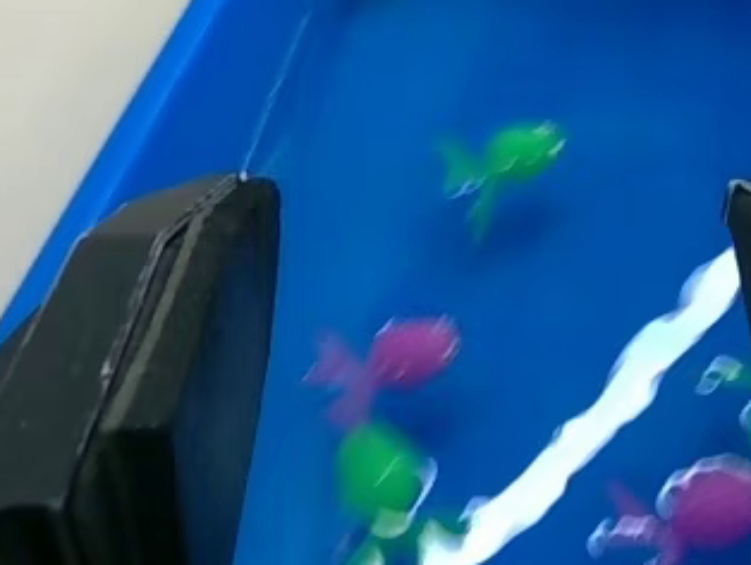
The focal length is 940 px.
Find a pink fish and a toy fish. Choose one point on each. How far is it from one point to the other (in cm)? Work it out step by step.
Pink fish: at (414, 348), depth ≈ 24.0 cm
Toy fish: at (711, 503), depth ≈ 20.6 cm
Gap in the image plane ≈ 7.3 cm
Depth gap = 24.0 - 20.6 = 3.4 cm
Straight-line distance = √(gap in the image plane² + depth gap²) = √(7.3² + 3.4²) = 8.1 cm
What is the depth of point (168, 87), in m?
0.240
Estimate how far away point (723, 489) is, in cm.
20.8
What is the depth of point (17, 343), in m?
0.062
